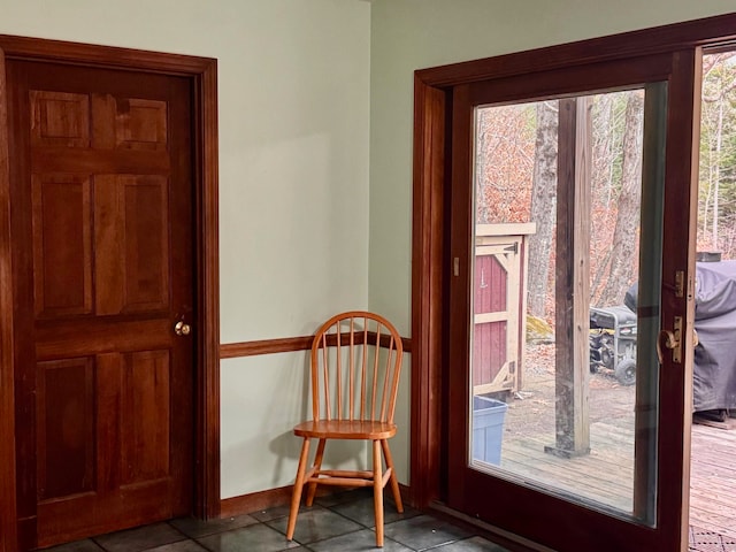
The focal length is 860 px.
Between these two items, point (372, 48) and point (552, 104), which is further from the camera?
point (372, 48)

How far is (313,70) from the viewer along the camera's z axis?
13.0 feet

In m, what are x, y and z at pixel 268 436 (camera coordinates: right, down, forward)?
(-0.46, 0.74, 3.97)

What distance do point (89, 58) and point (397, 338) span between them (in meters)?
1.75

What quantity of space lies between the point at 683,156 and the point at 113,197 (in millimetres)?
2199

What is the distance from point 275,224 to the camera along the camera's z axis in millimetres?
3898

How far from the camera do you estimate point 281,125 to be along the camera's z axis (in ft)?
12.7

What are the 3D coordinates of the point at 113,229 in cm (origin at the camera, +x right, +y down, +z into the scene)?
(-105, -19, 355)

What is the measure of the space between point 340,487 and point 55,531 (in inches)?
52.4

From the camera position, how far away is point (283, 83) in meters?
3.87

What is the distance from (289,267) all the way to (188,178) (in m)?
0.61

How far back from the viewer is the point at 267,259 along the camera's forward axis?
3.89m

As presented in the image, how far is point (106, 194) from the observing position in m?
3.52

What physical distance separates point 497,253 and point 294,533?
1474mm

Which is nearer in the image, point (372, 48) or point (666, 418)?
point (666, 418)

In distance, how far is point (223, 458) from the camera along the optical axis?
3838 mm

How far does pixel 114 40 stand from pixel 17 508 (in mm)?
1877

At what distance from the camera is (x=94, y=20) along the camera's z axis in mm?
3352

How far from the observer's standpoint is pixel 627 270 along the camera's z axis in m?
3.18

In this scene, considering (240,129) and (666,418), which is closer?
(666,418)

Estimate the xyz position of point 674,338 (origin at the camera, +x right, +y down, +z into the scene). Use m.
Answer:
(1.06, 0.22, 2.98)
